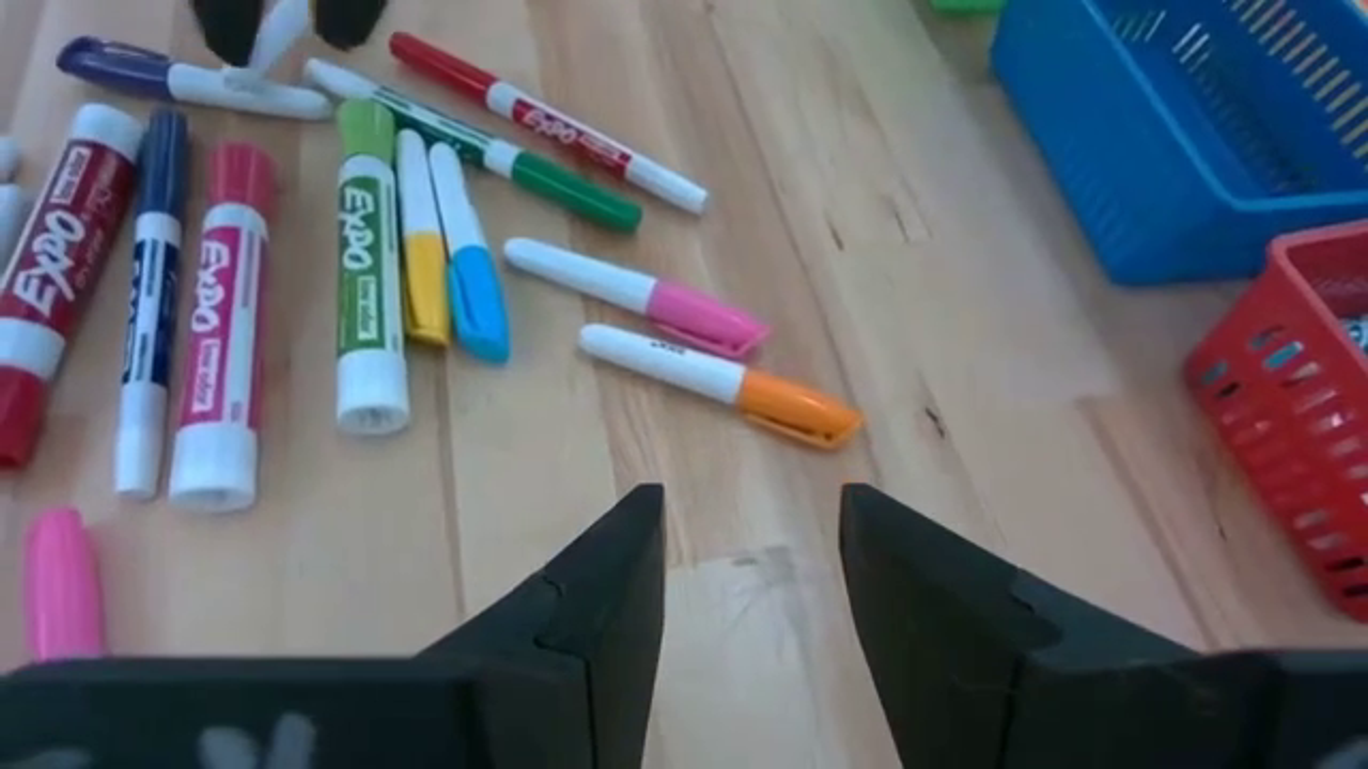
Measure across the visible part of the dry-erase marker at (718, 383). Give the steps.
Physical size ≈ 8.6 cm
Edge pixels: (579, 333), (853, 432)
Apparent size = √((853 − 579)² + (432 − 333)²) = 291 px
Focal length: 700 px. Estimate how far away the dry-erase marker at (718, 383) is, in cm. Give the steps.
Distance = focal length × physical size / apparent size = 700 × 8.6 / 291 = 20.7 cm
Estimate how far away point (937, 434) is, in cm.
21.7
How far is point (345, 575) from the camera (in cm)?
17.7
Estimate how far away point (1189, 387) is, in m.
0.23
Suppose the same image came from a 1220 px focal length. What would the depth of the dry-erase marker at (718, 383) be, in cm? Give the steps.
Distance = focal length × physical size / apparent size = 1220 × 8.6 / 291 = 36.1 cm
